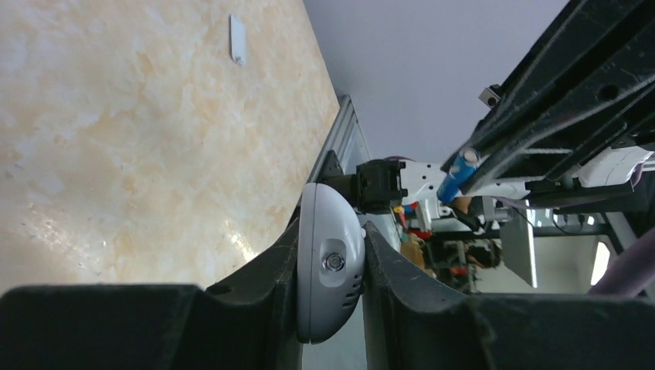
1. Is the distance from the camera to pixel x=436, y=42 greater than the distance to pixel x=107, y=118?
yes
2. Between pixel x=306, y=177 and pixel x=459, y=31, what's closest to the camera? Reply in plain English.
The closer one is pixel x=306, y=177.
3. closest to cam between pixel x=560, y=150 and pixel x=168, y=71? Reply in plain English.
That's pixel x=560, y=150.
